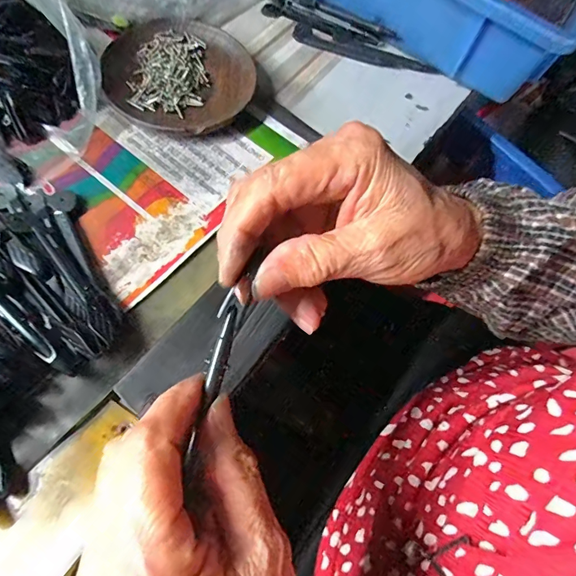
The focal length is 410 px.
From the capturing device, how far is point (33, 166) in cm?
27.8

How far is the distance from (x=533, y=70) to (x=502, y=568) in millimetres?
351

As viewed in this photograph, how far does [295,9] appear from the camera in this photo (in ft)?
1.271

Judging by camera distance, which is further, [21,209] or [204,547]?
[21,209]

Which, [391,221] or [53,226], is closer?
[391,221]

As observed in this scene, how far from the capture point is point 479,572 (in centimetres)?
19.8

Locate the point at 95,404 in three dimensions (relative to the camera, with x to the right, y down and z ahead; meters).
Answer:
(-0.103, 0.062, 0.219)

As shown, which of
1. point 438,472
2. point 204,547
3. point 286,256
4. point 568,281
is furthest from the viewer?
point 438,472

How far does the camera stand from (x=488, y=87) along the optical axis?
0.369m

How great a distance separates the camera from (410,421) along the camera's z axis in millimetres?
327

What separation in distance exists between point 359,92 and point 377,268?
0.248m

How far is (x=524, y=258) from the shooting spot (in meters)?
0.217

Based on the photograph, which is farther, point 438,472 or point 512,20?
point 512,20

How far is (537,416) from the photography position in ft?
0.750

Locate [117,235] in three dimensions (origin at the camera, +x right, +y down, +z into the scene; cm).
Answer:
(-11.1, -3.4, 26.5)

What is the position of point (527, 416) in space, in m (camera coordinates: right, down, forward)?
(0.134, 0.072, 0.235)

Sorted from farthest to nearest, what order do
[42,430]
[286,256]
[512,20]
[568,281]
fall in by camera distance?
[512,20] > [568,281] > [42,430] > [286,256]

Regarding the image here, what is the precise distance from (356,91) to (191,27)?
0.150 metres

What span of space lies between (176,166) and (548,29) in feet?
0.960

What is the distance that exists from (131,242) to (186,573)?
0.644ft

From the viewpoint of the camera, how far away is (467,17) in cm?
33.1

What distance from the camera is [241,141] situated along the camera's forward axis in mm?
314

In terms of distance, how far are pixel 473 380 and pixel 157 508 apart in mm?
299
